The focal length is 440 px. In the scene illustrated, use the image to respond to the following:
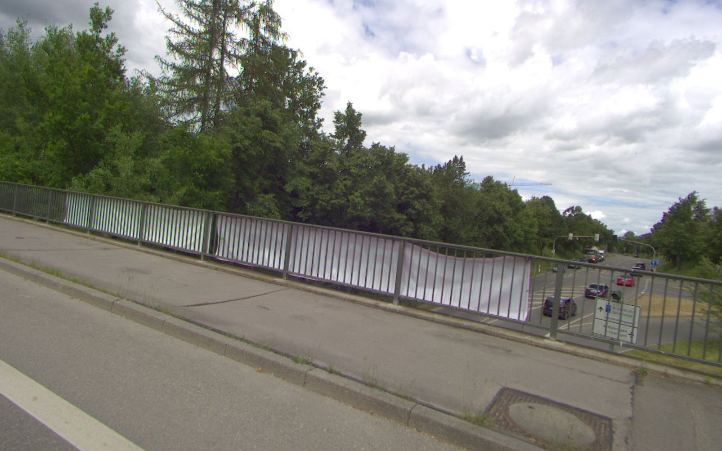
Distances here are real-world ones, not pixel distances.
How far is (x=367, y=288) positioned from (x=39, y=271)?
5.02 m

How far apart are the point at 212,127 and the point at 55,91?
27.8 feet

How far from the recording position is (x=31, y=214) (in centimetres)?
1282

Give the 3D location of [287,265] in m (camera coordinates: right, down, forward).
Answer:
(-1.30, 0.69, 7.83)

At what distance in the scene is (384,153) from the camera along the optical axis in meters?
27.6

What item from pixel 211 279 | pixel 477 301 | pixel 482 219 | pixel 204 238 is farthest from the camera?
pixel 482 219

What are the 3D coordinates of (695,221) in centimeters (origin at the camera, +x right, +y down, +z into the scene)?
(5907, -67, 8013)

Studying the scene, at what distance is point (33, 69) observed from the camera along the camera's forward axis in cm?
1799

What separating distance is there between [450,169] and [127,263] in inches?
1425

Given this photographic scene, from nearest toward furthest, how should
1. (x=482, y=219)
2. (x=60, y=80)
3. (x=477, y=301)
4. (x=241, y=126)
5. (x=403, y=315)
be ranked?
(x=477, y=301) → (x=60, y=80) → (x=241, y=126) → (x=403, y=315) → (x=482, y=219)

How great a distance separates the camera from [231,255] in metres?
8.71

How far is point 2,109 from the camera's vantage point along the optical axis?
17.0 meters

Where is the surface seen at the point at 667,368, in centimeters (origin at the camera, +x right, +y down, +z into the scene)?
(1751, 788, 2592)

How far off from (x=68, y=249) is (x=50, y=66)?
1065 cm

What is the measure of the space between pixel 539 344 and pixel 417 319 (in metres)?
7.69

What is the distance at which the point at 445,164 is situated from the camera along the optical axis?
4182 centimetres

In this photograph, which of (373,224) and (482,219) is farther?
(482,219)

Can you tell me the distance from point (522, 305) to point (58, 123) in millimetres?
15989

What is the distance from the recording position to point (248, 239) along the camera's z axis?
853cm

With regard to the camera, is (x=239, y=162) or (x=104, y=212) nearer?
(x=104, y=212)

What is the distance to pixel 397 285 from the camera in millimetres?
6742

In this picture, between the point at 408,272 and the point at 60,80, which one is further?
the point at 60,80

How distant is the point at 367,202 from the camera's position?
26.7 m
